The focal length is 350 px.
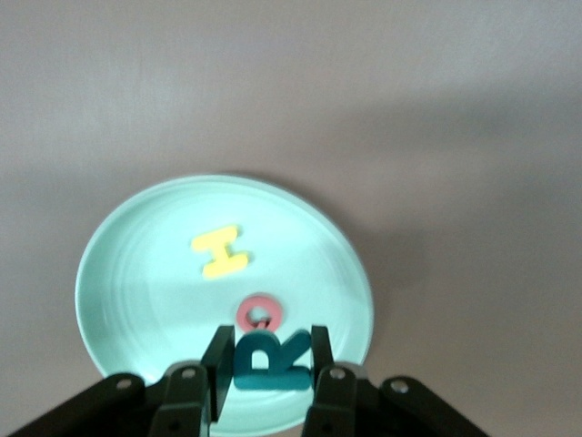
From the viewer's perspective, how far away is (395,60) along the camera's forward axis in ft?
0.692

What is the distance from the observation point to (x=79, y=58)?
8.47 inches

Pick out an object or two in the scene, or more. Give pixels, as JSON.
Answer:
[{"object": "red ring-shaped letter", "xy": [261, 312]}]

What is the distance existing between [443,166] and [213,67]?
0.158m

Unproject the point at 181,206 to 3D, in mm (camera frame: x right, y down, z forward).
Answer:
(-74, -11, 231)

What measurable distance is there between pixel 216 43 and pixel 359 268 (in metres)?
0.164

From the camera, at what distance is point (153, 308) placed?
25.8 centimetres

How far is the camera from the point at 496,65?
8.26 inches

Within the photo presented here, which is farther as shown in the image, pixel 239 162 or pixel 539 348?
pixel 539 348

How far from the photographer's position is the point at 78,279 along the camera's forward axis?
22.5 centimetres

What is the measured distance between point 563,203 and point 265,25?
0.735 feet

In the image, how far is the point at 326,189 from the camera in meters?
0.235

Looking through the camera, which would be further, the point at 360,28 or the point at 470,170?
the point at 470,170

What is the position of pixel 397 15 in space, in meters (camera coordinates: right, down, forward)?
(0.061, -0.121, 0.204)

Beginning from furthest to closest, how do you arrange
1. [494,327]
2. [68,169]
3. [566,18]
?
1. [494,327]
2. [68,169]
3. [566,18]

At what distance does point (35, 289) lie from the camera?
0.263 m

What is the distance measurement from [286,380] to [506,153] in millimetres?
195

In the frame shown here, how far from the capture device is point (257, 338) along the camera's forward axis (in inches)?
5.83
